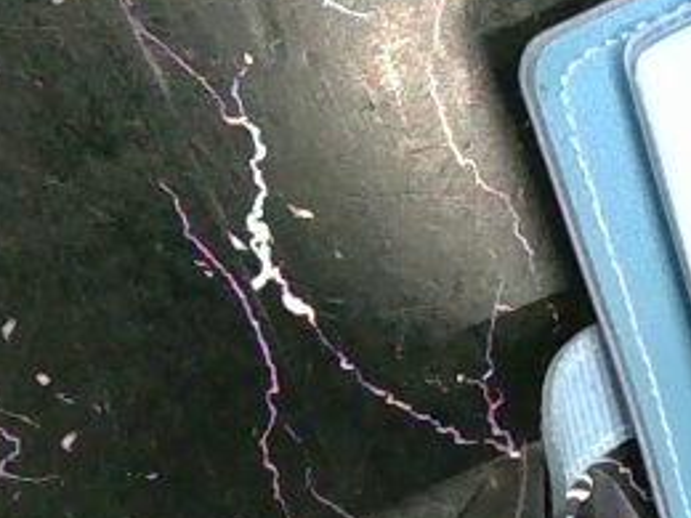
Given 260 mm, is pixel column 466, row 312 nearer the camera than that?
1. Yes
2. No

1.

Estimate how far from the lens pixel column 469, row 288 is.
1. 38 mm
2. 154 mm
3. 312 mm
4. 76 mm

2.

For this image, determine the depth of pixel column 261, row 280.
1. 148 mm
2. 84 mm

1.

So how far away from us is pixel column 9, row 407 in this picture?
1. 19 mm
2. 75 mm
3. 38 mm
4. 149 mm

4.

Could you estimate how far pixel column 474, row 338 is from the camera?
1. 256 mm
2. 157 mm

2.

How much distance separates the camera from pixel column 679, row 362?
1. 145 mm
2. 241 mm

1.

